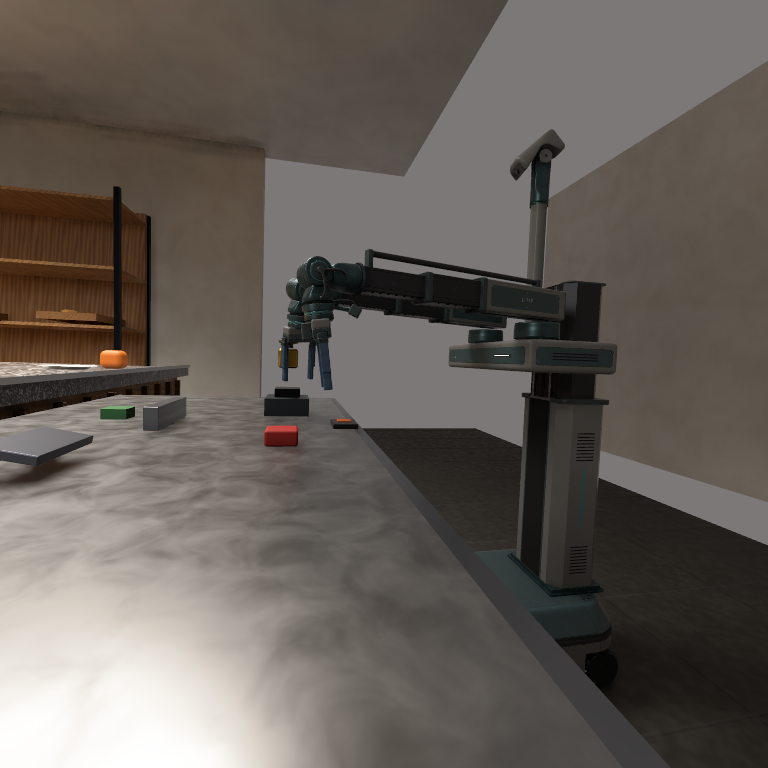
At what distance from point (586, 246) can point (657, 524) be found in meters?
3.90

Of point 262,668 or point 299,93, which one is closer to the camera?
point 262,668

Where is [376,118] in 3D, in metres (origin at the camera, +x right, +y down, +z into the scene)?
(-0.077, -2.739, 4.189)

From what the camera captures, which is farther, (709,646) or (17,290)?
(17,290)

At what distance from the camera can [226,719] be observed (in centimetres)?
18.3

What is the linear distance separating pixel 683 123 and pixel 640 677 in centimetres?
491.2

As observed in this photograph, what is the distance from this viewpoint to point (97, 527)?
1.234ft

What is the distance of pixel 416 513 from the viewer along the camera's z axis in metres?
0.44

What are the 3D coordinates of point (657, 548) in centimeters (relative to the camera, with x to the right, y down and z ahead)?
(155.9, 93.7, 231.3)

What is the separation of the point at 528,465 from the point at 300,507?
4.028ft

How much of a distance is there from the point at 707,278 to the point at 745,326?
0.59 meters

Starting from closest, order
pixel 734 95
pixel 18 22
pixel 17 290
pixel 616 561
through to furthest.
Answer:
1. pixel 616 561
2. pixel 18 22
3. pixel 734 95
4. pixel 17 290

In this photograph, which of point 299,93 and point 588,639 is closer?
point 588,639

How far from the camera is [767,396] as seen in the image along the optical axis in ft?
10.63

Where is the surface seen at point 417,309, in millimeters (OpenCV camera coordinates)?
(107, -238, 1297)

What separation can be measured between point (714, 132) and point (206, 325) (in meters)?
5.51

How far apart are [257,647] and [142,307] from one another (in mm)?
5203

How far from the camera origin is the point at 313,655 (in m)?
0.22

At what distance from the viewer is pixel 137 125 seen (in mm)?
4478

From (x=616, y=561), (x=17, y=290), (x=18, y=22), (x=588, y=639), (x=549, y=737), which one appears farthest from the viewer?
(x=17, y=290)

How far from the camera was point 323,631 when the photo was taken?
9.61 inches

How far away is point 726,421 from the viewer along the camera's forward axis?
11.628 ft

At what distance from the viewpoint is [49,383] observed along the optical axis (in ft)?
4.33
